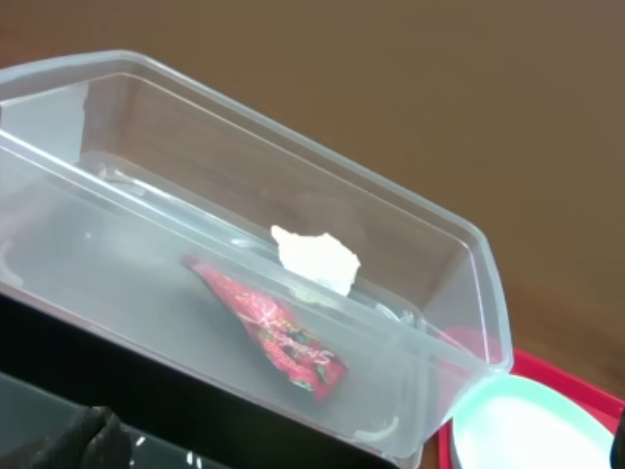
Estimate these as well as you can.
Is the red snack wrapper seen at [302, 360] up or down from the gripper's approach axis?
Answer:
Down.
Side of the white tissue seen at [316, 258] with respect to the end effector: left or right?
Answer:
Left.
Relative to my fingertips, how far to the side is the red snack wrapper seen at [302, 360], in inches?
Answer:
Left by 1.5 inches.
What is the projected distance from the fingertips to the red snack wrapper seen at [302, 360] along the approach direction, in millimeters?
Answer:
~156 millimeters.
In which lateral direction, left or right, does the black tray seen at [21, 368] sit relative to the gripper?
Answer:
Left.
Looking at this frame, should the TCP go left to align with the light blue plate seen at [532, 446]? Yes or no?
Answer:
No.
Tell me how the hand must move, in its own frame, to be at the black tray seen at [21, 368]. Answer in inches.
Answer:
Left by 6.7 inches, then down by 3.4 inches, then forward by 4.9 inches.
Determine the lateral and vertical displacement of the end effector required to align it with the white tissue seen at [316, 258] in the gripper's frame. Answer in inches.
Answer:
Left by 1.6 inches, then down by 3.8 inches.
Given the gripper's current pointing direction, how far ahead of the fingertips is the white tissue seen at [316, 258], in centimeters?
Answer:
~26.6 centimeters.
